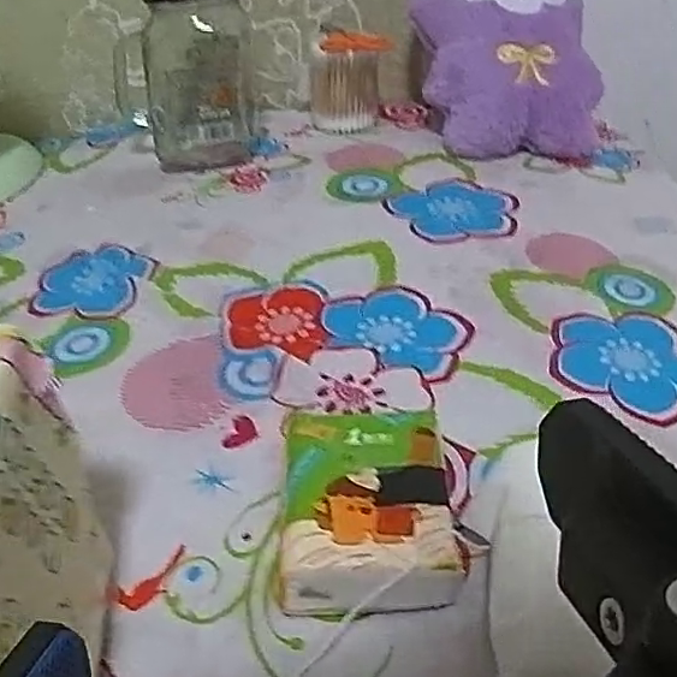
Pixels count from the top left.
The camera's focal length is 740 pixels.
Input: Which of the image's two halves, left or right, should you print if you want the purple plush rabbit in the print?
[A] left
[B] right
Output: [B]
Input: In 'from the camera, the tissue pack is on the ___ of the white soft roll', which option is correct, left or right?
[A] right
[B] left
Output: [B]
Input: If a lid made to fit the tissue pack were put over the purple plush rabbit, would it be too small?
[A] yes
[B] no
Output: [A]
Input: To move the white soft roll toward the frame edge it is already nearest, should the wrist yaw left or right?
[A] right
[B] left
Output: [B]
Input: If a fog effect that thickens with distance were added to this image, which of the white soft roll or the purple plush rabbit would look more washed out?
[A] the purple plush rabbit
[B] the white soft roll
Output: [A]
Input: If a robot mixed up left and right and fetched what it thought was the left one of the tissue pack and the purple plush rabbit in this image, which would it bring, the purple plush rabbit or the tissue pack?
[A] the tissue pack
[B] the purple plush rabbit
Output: [B]
